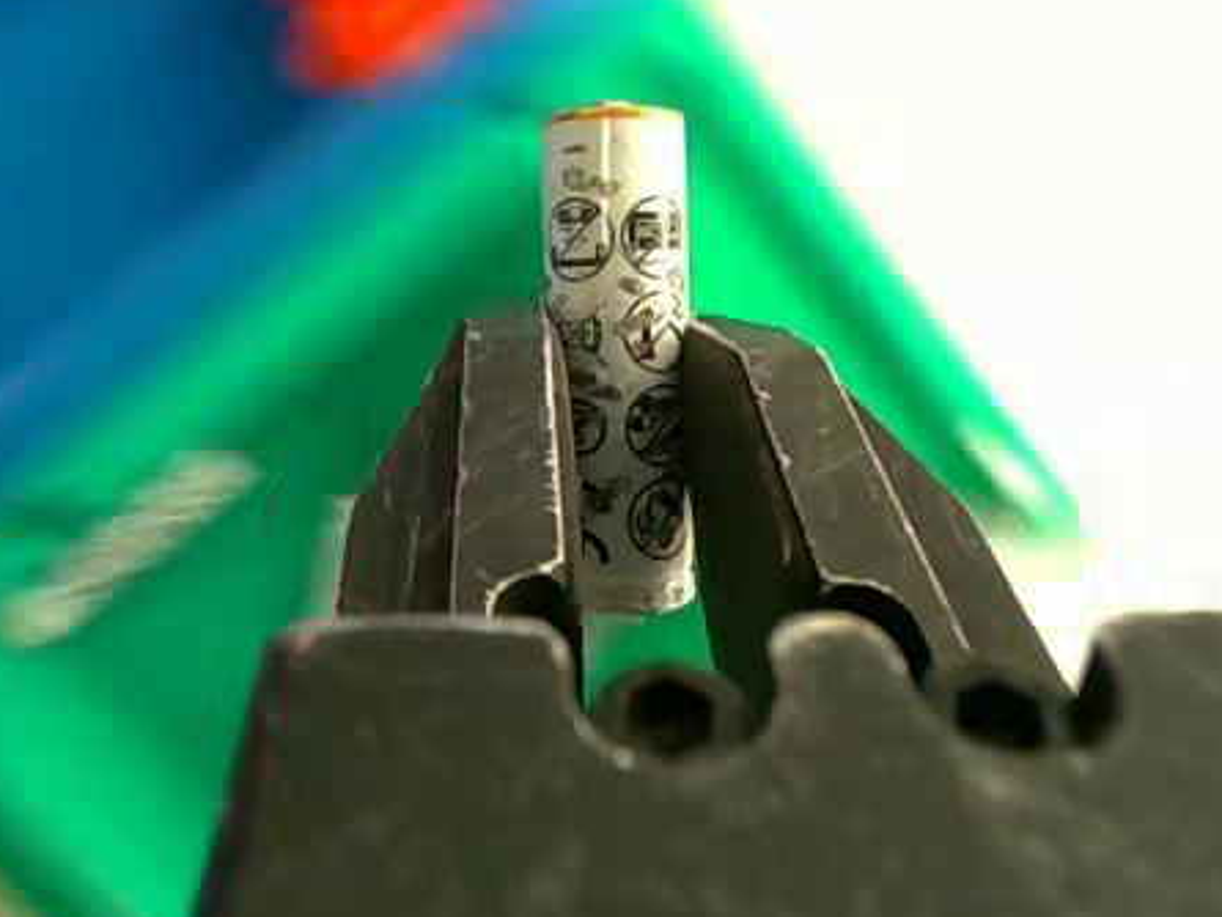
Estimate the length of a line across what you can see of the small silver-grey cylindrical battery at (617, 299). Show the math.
Actual span ≈ 4.8 cm
Opposite edges: (611, 105), (627, 612)
Span in the image = √((627 − 611)² + (612 − 105)²) = 507 px
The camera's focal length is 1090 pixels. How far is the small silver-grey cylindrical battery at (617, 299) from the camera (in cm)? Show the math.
Distance from the camera = focal length × actual span ÷ span in the image = 1090 × 4.8 ÷ 507 = 10.3 cm
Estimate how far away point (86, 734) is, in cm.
18.1
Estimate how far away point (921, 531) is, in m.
0.069
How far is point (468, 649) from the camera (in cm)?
5.7
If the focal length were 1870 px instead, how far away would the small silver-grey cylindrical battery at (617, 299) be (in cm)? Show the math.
Distance from the camera = focal length × actual span ÷ span in the image = 1870 × 4.8 ÷ 507 = 17.7 cm
